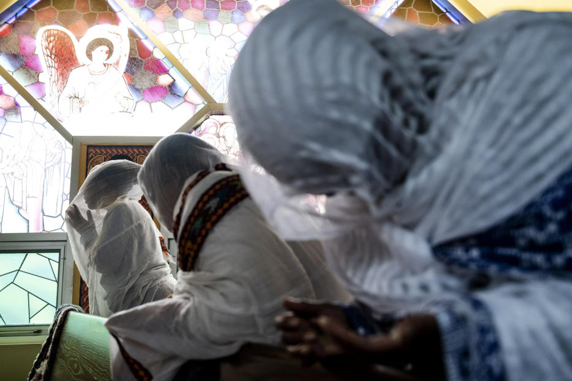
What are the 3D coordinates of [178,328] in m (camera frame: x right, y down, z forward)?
(-0.31, 0.40, 1.53)

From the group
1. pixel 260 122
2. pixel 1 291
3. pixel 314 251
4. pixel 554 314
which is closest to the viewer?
pixel 554 314

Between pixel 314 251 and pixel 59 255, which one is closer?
pixel 314 251

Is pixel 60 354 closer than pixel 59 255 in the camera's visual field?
Yes

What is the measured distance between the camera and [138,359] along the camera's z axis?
161 centimetres

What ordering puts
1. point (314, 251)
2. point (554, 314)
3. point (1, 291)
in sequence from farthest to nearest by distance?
1. point (1, 291)
2. point (314, 251)
3. point (554, 314)

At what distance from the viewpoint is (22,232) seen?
4297 mm

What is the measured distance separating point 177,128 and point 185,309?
10.4 feet

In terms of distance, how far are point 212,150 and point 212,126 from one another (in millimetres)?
2714

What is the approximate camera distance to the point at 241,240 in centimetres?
154

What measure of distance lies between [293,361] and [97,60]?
4027 mm

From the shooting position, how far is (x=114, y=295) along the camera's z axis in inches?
105

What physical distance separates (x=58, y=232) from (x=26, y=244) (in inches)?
10.1

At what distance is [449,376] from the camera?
0.74m

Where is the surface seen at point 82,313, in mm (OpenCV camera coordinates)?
(-939, 568, 2421)

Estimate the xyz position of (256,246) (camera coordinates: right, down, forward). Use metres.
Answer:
(-0.09, 0.16, 1.53)

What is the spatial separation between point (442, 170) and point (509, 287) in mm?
202

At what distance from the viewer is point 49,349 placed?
232 cm

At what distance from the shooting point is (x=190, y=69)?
181 inches

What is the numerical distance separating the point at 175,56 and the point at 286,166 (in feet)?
12.9

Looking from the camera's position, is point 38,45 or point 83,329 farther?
point 38,45

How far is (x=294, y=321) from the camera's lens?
0.95 metres

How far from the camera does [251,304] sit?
1.46 meters
